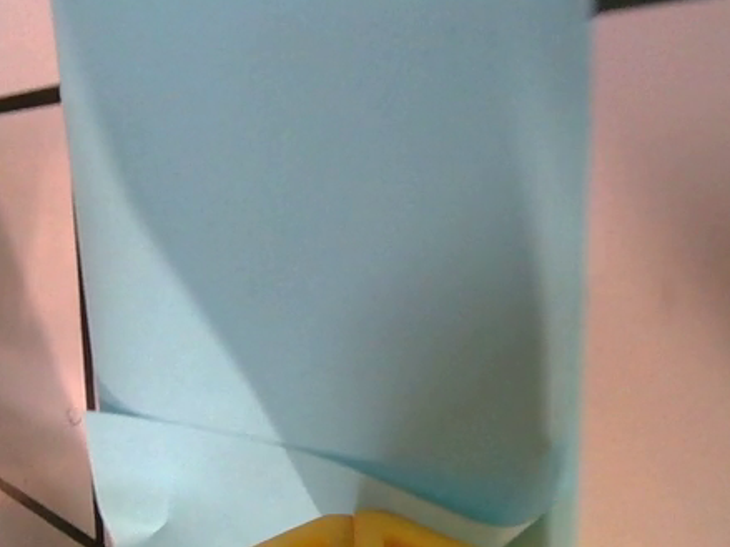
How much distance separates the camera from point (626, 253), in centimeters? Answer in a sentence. In this image, the depth of point (626, 253) is roughly 6.8 cm.
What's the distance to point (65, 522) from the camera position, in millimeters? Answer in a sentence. The range from the camera to point (65, 522) is 153 mm.
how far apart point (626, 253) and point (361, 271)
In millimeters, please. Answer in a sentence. The straight-line distance between point (626, 253) and point (361, 271) is 35 mm.
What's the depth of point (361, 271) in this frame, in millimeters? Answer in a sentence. Point (361, 271) sits 89 mm from the camera.
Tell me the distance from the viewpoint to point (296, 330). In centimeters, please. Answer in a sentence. The z-distance from the camera to point (296, 330) is 9.8 cm.
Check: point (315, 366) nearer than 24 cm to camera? Yes.
